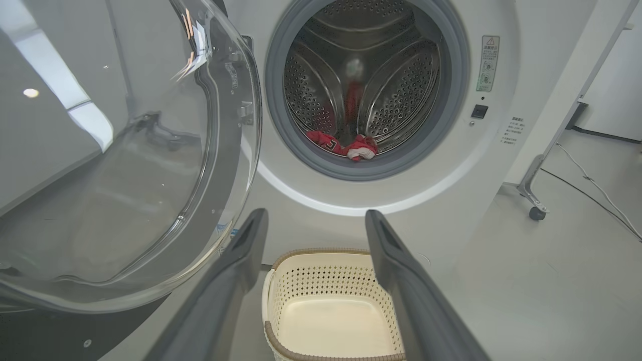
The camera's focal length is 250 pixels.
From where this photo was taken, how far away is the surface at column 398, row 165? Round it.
about 0.44 metres
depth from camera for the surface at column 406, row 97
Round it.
about 0.66 metres
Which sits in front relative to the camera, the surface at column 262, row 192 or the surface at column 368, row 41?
the surface at column 262, row 192
